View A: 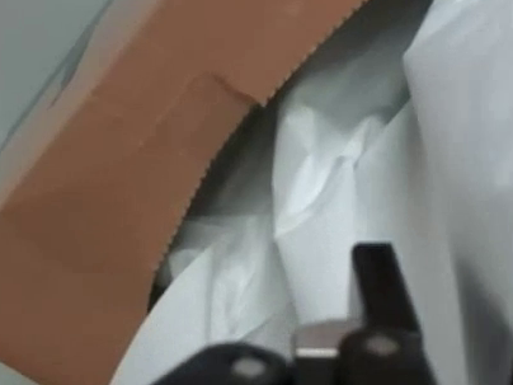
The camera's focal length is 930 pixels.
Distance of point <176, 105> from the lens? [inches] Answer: About 9.4 inches
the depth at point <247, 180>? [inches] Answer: About 10.0 inches
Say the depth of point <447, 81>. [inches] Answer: About 7.3 inches
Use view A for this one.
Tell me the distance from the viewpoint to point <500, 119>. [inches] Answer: About 6.2 inches
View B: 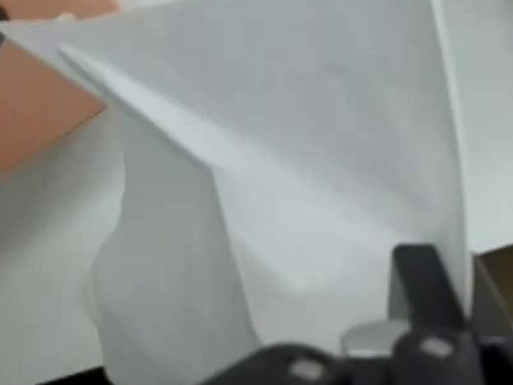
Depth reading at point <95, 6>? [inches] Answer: About 15.3 inches
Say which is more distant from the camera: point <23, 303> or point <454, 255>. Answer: Point <23, 303>
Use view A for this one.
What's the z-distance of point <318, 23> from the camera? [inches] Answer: About 9.0 inches
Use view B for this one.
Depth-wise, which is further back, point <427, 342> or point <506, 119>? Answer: Point <506, 119>
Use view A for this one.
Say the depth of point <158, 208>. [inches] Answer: About 9.9 inches
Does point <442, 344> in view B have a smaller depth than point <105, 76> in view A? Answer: Yes
